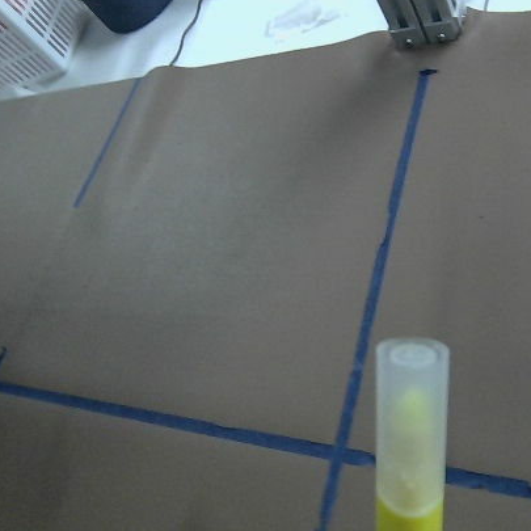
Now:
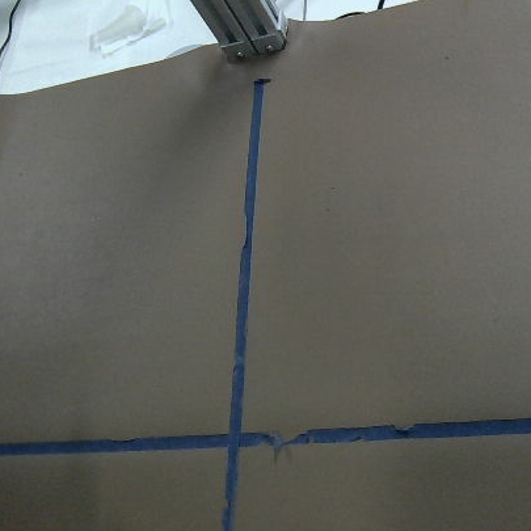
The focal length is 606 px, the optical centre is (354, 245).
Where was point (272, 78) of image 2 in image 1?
[439, 68]
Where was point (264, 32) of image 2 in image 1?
[438, 18]
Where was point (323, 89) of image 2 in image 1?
[496, 85]
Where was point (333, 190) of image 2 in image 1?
[491, 196]
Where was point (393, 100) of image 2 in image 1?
out of view
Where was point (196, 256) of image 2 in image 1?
[330, 247]
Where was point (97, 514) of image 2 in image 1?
[186, 499]
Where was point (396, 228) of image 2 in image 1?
out of view
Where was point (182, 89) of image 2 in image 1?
[345, 74]
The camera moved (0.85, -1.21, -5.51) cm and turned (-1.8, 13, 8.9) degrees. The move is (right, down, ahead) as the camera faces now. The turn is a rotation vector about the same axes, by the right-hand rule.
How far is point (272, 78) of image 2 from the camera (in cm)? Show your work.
In image 1: (439, 68)
Lens distortion: small
Corrected for the turn = (439, 68) rotated by (1.8, -13, -8.9) degrees = (271, 47)
Shift in y = 47 - 78 = -31 px
Pixels from centre = 47 - 245 = -198 px
Depth = (focal length * move down - pixels from centre * move ahead) / shift = (606 * (-1.21) - (-198) * (-5.51)) / (-31) = (-733.26 - 1090.98) / (-31) = -1824.24 / (-31) = 58.8 cm
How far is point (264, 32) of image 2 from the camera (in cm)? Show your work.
In image 1: (438, 18)
Lens distortion: small
Corrected for the turn = (438, 18) rotated by (1.8, -13, -8.9) degrees = (262, -4)
Shift in y = -4 - 32 = -36 px
Pixels from centre = -4 - 245 = -249 px
Depth = (focal length * move down - pixels from centre * move ahead) / shift = (606 * (-1.21) - (-249) * (-5.51)) / (-36) = (-733.26 - 1371.99) / (-36) = -2105.25 / (-36) = 58.5 cm
